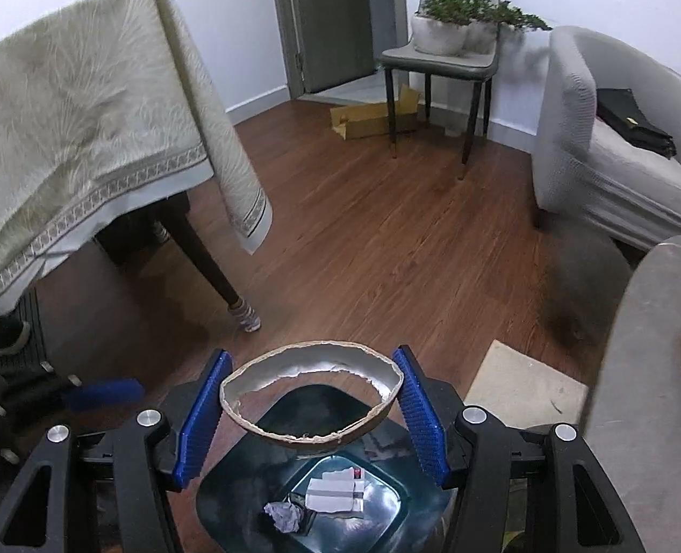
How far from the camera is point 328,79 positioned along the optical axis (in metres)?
2.076

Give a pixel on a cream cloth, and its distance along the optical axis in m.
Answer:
(43,129), 0.214 m

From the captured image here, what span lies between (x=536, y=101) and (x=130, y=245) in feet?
5.684

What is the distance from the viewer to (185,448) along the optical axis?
6.4cm

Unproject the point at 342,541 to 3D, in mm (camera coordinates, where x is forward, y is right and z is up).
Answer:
(425, 16, -448)

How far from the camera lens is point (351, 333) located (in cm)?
73.3

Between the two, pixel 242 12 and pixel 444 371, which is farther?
pixel 242 12

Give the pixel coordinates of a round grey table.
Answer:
(661, 387)

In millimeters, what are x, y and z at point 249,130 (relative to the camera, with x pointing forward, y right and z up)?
(1633, -491, 802)

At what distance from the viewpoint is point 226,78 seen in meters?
1.544

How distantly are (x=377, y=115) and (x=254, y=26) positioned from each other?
956 millimetres

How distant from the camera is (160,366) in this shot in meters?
0.684

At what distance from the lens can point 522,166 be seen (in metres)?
1.212

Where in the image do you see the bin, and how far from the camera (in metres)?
[231,511], 0.327 metres

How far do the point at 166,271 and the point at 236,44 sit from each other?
4.667ft

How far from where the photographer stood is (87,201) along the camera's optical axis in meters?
0.299

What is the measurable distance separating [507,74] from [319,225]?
43.72 inches

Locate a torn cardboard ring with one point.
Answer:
[307, 436]

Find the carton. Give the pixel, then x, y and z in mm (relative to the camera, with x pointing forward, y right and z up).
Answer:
(336, 492), at (444, 1, -344)

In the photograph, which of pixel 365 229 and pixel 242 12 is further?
pixel 242 12

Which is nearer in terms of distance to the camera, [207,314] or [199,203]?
[207,314]

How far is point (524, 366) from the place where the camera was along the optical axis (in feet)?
2.072
